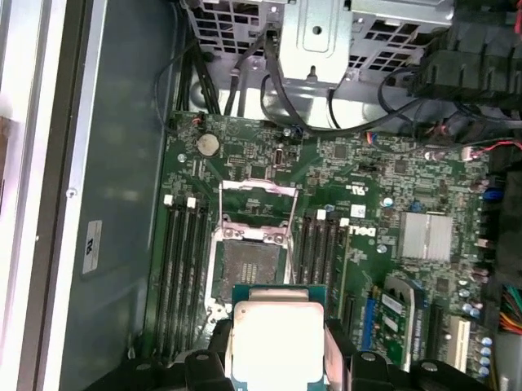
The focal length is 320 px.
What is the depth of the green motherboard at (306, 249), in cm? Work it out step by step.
Physical size: about 30.0 cm
Opposite edges: (154, 234), (473, 266)
Apparent size = sqrt((473 - 154)^2 + (266 - 234)^2) = 321 px
Depth = focal length * physical size / apparent size = 320 * 30.0 / 321 = 29.9 cm
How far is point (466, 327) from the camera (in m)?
0.28
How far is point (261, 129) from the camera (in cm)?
30.3
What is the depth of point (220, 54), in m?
0.32
